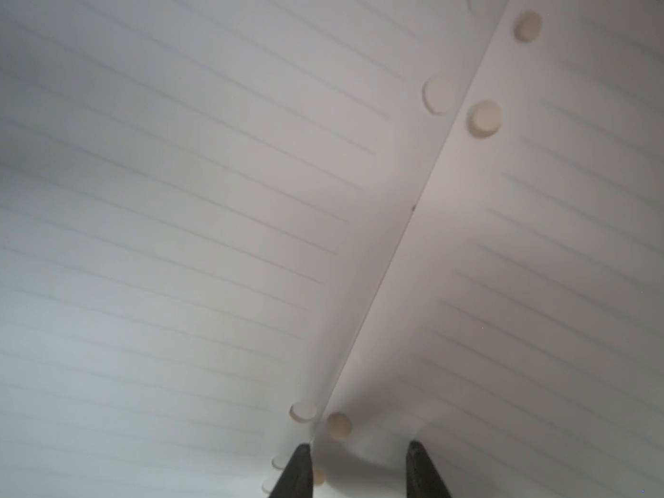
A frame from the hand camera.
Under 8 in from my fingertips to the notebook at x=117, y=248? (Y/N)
Y
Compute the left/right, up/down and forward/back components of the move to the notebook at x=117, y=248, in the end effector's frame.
left 2.7 in, up 2.2 in, forward 0.7 in
